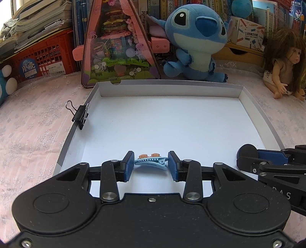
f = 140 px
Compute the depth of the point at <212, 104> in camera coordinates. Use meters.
0.254 m

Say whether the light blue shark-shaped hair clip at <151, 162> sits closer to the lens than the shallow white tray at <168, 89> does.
yes

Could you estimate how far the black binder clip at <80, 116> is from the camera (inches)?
7.2 in

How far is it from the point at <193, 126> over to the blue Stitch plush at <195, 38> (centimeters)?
17.8 cm

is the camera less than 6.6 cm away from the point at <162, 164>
no

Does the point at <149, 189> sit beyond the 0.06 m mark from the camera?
yes

